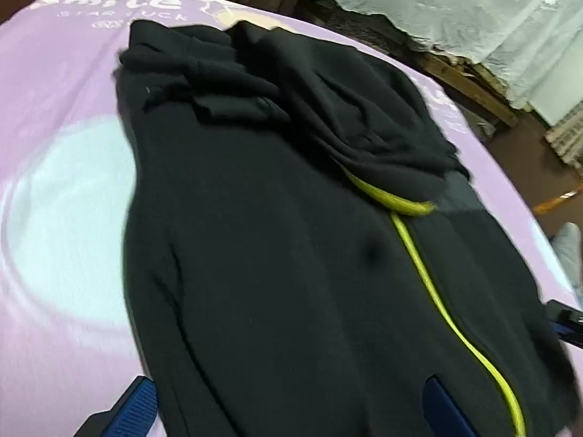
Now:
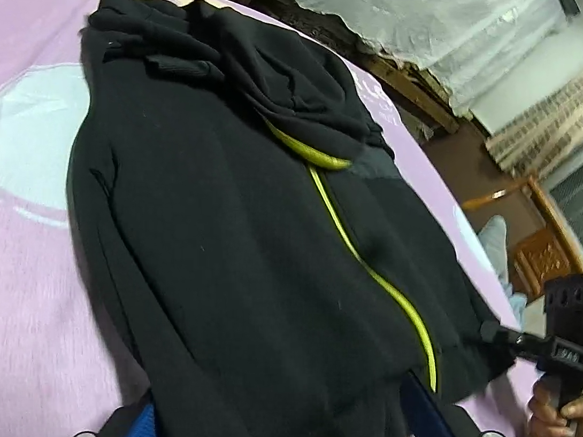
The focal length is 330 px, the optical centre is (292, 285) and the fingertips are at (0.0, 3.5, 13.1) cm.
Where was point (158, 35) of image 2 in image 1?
[204, 74]
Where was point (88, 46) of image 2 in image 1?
[124, 94]
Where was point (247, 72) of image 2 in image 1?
[314, 110]
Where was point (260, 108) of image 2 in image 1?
[335, 155]
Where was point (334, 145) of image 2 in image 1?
[418, 188]
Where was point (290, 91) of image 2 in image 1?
[363, 126]
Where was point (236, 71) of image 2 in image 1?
[301, 109]
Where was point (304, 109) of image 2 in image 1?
[383, 150]
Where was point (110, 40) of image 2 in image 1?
[150, 86]
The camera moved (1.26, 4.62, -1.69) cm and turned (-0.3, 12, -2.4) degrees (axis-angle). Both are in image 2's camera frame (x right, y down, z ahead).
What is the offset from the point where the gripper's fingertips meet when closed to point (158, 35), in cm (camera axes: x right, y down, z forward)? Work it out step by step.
Match in image 1: (204, 74)
Lens distortion: too large to triangulate
Estimated depth: about 18.7 cm
Right of the camera: about -10.6 cm
Down from the camera: about -19.6 cm
Offset = (right, down, depth) - fingertips = (-10.6, -19.6, 18.7) - (0.0, 3.5, 13.1) = (-10.6, -23.1, 5.6) cm
If I closed now, would that point be between the fingertips? no
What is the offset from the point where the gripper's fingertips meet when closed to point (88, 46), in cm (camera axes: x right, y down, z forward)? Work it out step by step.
Match in image 1: (124, 94)
Lens distortion: too large to triangulate
Estimated depth: about 15.8 cm
Right of the camera: about -15.0 cm
Down from the camera: about -17.6 cm
Offset = (right, down, depth) - fingertips = (-15.0, -17.6, 15.8) - (0.0, 3.5, 13.1) = (-15.0, -21.1, 2.7) cm
If I closed now, would that point be between the fingertips? no
